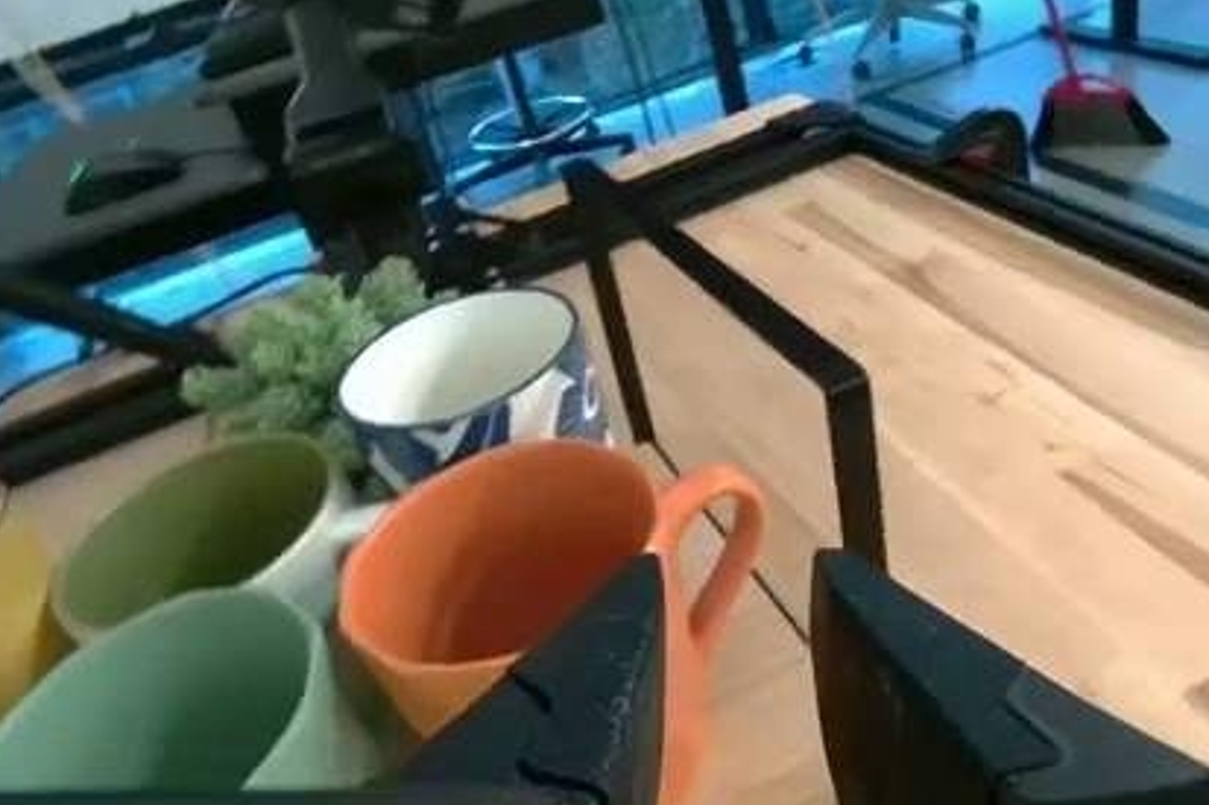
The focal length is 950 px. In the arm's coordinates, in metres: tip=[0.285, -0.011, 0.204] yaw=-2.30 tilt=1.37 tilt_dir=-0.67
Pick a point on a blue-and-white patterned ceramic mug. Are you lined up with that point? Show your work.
Blue-and-white patterned ceramic mug: pixel (472, 379)
Going straight down, the gripper lands: below the image
Error right in the image ≈ -0.096 m
Error up in the image ≈ 0.207 m
Image right, in the arm's axes = (cos(yaw), sin(yaw)) = (cos(-2.30), sin(-2.30)) = (-0.666, -0.746)
Image up, in the arm's axes = (-sin(yaw), cos(yaw)) = (0.746, -0.666)
Move = error right × image right + error up × image up = -0.096 × (-0.666, -0.746) + 0.207 × (0.746, -0.666) = (0.218, -0.066) m
Target = tip + move = (0.285, -0.011) + (0.218, -0.066) = (0.503, -0.077) m
Distance to move = √(0.218² + (-0.066)²) = 0.228 m
Lined up (within 0.02 m)? 0.228 ≥ 0.02, so no
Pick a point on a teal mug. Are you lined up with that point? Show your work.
Teal mug: pixel (194, 706)
Going straight down, the gripper lands: below the image
Error right in the image ≈ -0.171 m
Error up in the image ≈ 0.098 m
Image right, in the arm's axes = (cos(yaw), sin(yaw)) = (cos(-2.30), sin(-2.30)) = (-0.666, -0.746)
Image up, in the arm's axes = (-sin(yaw), cos(yaw)) = (0.746, -0.666)
Move = error right × image right + error up × image up = -0.171 × (-0.666, -0.746) + 0.098 × (0.746, -0.666) = (0.187, 0.062) m
Target = tip + move = (0.285, -0.011) + (0.187, 0.062) = (0.472, 0.051) m
Distance to move = √(0.187² + 0.062²) = 0.197 m
Lined up (within 0.02 m)? 0.197 ≥ 0.02, so no
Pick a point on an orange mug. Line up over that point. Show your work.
Orange mug: pixel (499, 543)
Going straight down, the gripper lands: below the image
Error right in the image ≈ -0.085 m
Error up in the image ≈ 0.141 m
Image right, in the arm's axes = (cos(yaw), sin(yaw)) = (cos(-2.30), sin(-2.30)) = (-0.666, -0.746)
Image up, in the arm's axes = (-sin(yaw), cos(yaw)) = (0.746, -0.666)
Move = error right × image right + error up × image up = -0.085 × (-0.666, -0.746) + 0.141 × (0.746, -0.666) = (0.162, -0.030) m
Target = tip + move = (0.285, -0.011) + (0.162, -0.030) = (0.447, -0.041) m
Distance to move = √(0.162² + (-0.030)²) = 0.165 m
Lined up already (within 0.02 m)? 0.165 ≥ 0.02, so no
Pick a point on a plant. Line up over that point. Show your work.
Plant: pixel (297, 338)
Going straight down, the gripper lands: below the image
Error right in the image ≈ -0.190 m
Error up in the image ≈ 0.281 m
Image right, in the arm's axes = (cos(yaw), sin(yaw)) = (cos(-2.30), sin(-2.30)) = (-0.666, -0.746)
Image up, in the arm's axes = (-sin(yaw), cos(yaw)) = (0.746, -0.666)
Move = error right × image right + error up × image up = -0.190 × (-0.666, -0.746) + 0.281 × (0.746, -0.666) = (0.336, -0.045) m
Target = tip + move = (0.285, -0.011) + (0.336, -0.045) = (0.621, -0.056) m
Distance to move = √(0.336² + (-0.045)²) = 0.339 m
Lined up already (within 0.02 m)? 0.339 ≥ 0.02, so no
